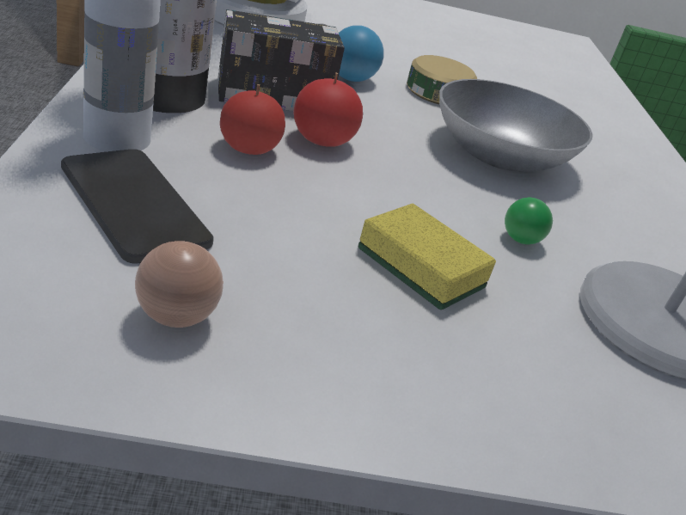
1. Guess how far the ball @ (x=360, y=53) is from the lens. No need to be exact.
88 cm
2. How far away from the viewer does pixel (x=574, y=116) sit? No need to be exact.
84 cm
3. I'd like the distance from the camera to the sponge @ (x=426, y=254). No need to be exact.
58 cm
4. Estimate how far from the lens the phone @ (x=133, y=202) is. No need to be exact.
59 cm
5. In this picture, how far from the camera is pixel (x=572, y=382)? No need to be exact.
54 cm
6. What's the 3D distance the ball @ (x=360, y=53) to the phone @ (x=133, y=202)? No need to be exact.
40 cm
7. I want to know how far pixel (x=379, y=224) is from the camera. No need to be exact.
60 cm
